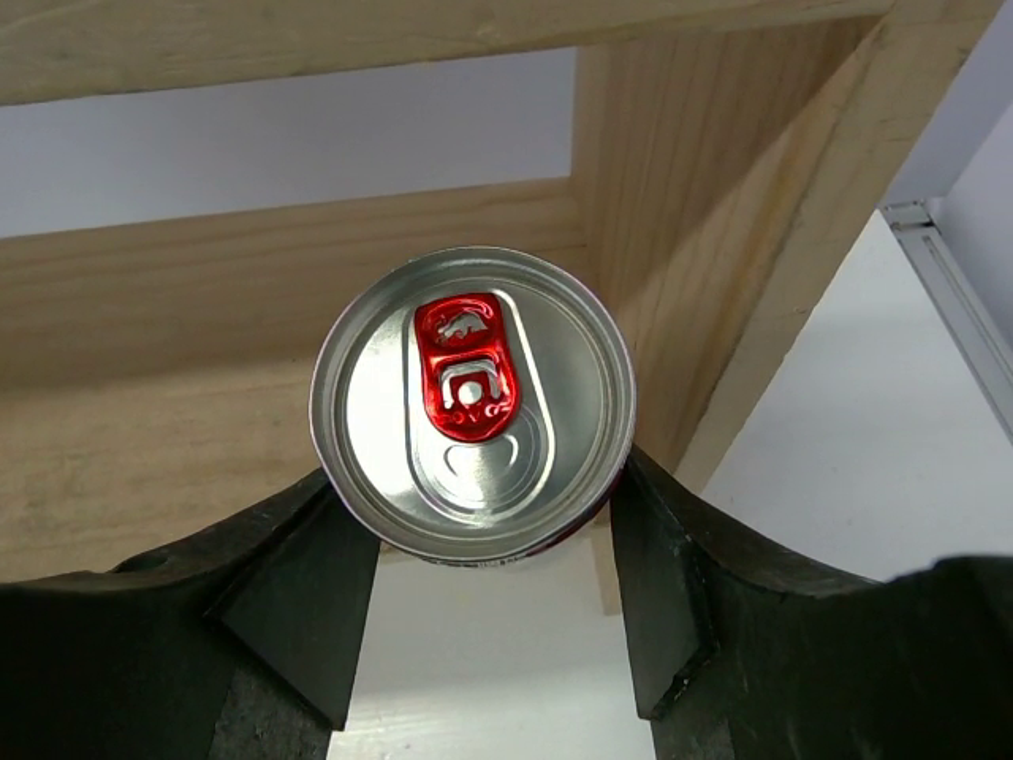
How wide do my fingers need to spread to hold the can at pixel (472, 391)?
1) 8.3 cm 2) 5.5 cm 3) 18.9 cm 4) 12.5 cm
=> 2)
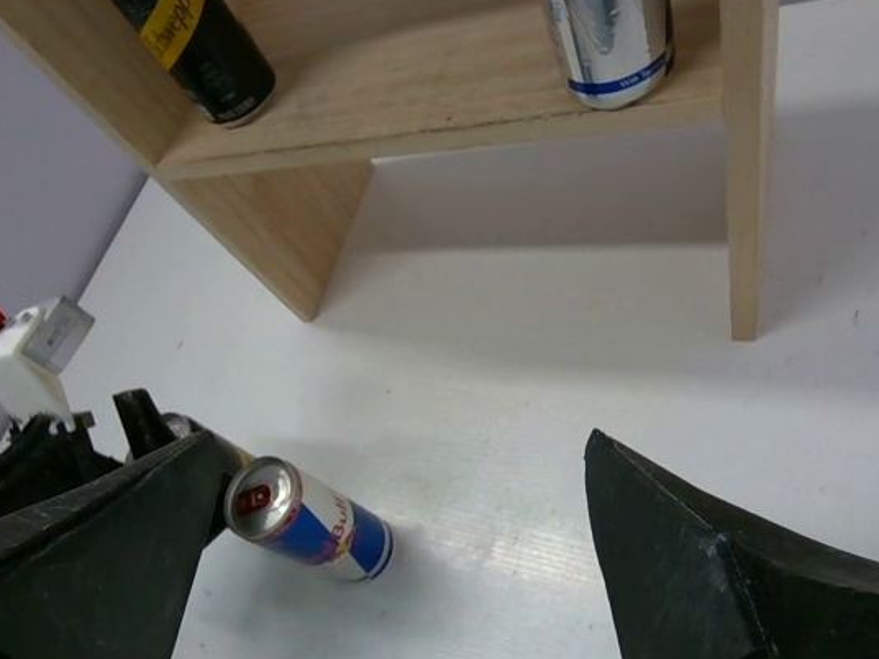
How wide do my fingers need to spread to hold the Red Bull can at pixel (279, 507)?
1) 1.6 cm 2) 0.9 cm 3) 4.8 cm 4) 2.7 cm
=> 3)
